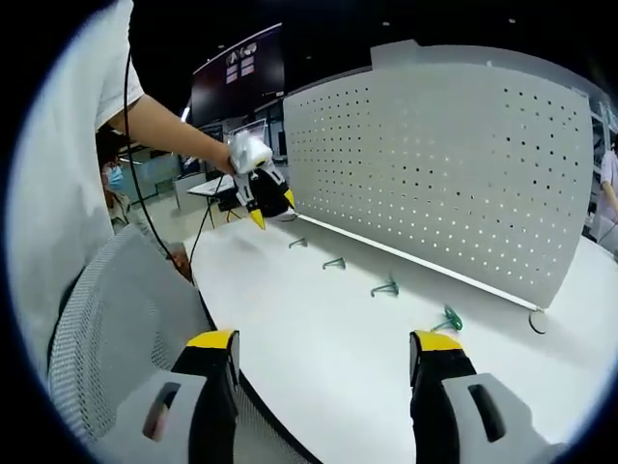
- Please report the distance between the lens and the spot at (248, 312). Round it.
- 11 inches
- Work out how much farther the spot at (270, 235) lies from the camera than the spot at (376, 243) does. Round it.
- 4 inches
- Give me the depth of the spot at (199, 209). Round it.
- 135 inches
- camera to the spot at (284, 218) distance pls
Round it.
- 25 inches
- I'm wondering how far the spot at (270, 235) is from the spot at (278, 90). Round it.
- 20 inches
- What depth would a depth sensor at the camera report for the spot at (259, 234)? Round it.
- 21 inches
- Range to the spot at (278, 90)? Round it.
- 23 inches
